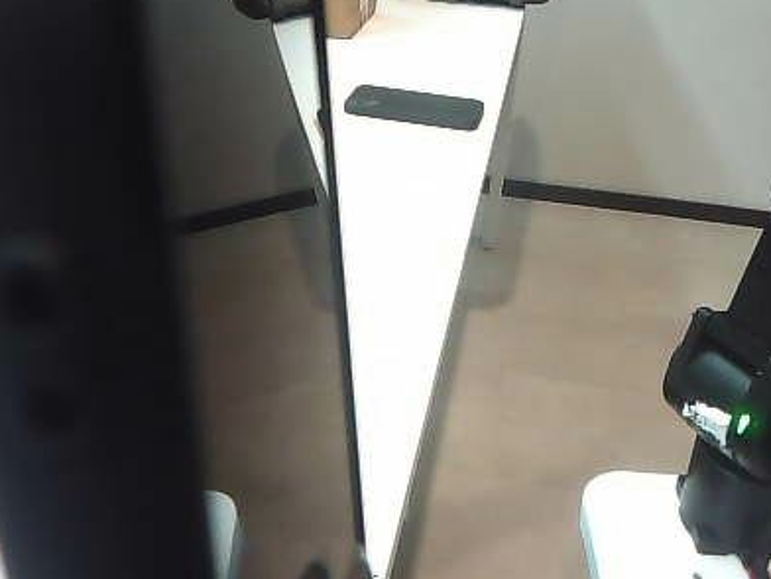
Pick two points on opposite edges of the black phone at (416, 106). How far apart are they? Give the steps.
Physical span ≈ 16.3 cm
Opposite edges: (349, 97), (480, 116)
Span in pixels = √((480 - 349)² + (116 - 97)²) = 132 px
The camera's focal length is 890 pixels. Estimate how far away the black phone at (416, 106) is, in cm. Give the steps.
Distance = focal length × physical span / span in pixels = 890 × 16.3 / 132 = 109.9 cm
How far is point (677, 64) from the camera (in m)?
2.138
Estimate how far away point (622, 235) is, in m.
2.356
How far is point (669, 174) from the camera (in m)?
2.292
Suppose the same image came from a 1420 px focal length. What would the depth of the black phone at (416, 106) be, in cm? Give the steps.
Distance = focal length × physical span / span in pixels = 1420 × 16.3 / 132 = 175.3 cm
